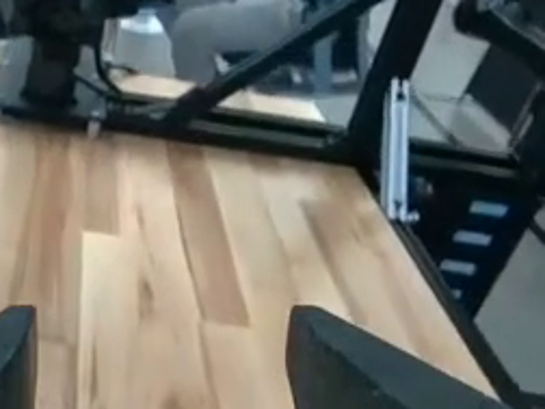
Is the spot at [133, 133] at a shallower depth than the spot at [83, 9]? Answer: No.
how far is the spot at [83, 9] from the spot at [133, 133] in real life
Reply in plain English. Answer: Close to 30.3 cm.
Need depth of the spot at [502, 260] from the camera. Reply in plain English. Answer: Roughly 96.1 cm.
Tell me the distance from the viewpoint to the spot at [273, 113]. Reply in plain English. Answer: Approximately 91.5 cm.
